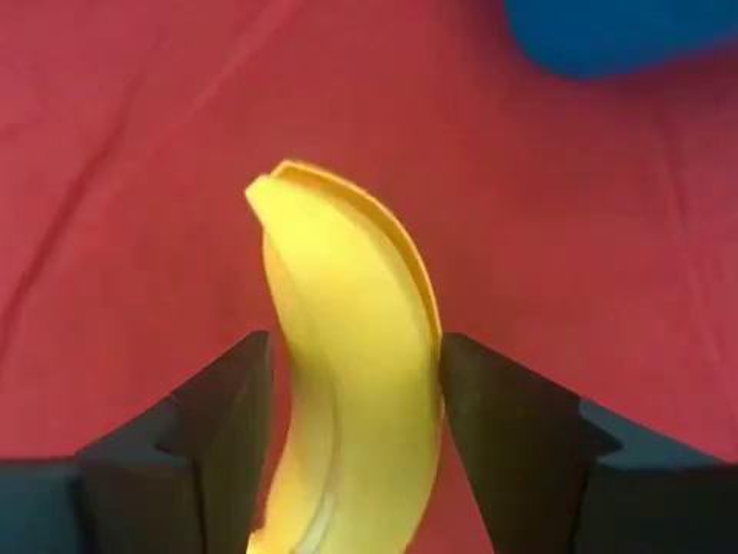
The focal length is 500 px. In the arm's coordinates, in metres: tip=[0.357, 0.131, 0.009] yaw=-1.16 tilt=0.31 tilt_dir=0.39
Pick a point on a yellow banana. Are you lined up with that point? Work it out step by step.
Yellow banana: pixel (343, 387)
Where the gripper would land: (367, 359)
Gap right in the picture: about -0.006 m
Gap up in the picture: about -0.006 m
Picture right, in the arm's axes = (cos(yaw), sin(yaw)) = (cos(-1.16), sin(-1.16)) = (0.399, -0.917)
Picture up, in the arm's axes = (-sin(yaw), cos(yaw)) = (0.917, 0.399)
Move = gap right * picture right + gap up * picture up = -0.006 * (0.399, -0.917) + (-0.006) * (0.917, 0.399) = (-0.008, 0.003) m
Goal = tip + move = (0.357, 0.131) + (-0.008, 0.003) = (0.349, 0.134) m
Distance to move = sqrt((-0.008)^2 + 0.003^2) = 0.009 m
Lined up (within 0.02 m)? 0.009 < 0.02, so yes
